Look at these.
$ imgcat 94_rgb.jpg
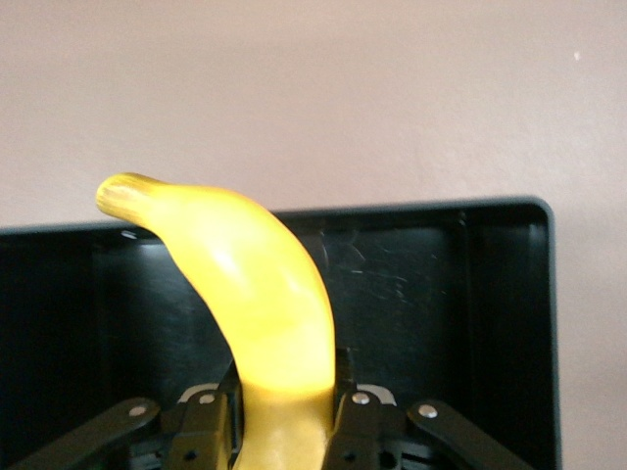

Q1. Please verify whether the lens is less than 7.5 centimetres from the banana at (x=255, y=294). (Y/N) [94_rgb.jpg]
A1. N

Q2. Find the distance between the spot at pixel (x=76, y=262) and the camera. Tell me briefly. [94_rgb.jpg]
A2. Maybe 28.5 centimetres.

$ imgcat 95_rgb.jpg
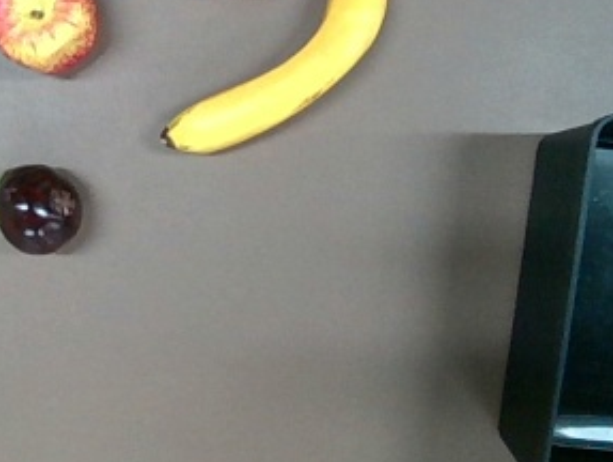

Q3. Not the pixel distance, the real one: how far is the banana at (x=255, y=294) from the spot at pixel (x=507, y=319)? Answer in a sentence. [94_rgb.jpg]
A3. I get 20.3 centimetres.

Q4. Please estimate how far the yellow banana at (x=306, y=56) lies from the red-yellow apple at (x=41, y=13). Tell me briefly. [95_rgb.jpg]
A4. Best guess: 17.3 centimetres.

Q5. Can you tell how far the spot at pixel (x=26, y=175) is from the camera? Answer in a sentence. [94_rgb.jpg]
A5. The spot at pixel (x=26, y=175) sits about 30.8 centimetres away.

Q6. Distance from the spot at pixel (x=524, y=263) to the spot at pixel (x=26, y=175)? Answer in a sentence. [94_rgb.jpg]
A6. That's roughly 38.0 centimetres.

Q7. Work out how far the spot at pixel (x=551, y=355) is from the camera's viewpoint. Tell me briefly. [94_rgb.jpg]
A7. Approximately 21.2 centimetres.

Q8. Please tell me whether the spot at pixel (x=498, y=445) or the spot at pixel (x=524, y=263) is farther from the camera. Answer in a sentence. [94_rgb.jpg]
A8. My answer is the spot at pixel (x=524, y=263).

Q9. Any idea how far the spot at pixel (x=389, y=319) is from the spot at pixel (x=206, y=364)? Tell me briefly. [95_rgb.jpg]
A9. Estimated: 13.6 centimetres.

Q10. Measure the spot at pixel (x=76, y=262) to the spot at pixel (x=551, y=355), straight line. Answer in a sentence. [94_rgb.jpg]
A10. They're about 32.6 centimetres apart.

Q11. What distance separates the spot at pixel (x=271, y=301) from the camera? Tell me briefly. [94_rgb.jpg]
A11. About 12.2 centimetres.

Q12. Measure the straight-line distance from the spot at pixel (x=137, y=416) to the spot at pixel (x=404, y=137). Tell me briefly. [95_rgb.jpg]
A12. Just about 27.7 centimetres.

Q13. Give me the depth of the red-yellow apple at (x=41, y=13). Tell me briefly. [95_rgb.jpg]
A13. 50.1 centimetres from the camera.

